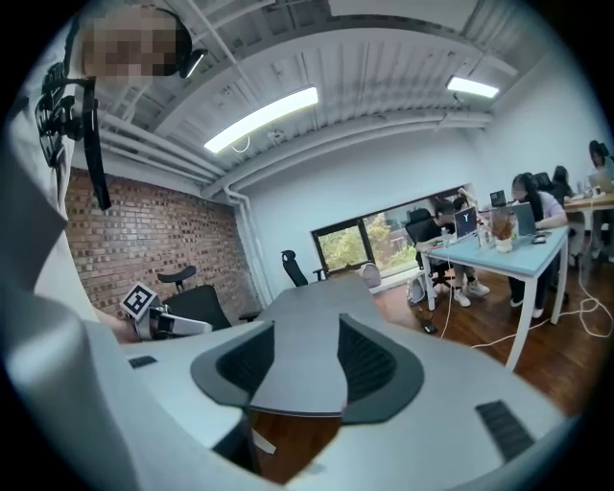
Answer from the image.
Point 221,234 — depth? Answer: About 228 centimetres.
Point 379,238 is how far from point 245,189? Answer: About 279 centimetres.
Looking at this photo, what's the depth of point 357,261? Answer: About 263 centimetres.
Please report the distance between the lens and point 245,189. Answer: About 273 centimetres.
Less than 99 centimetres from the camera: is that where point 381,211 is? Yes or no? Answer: No.
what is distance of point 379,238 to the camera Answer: About 251 centimetres.
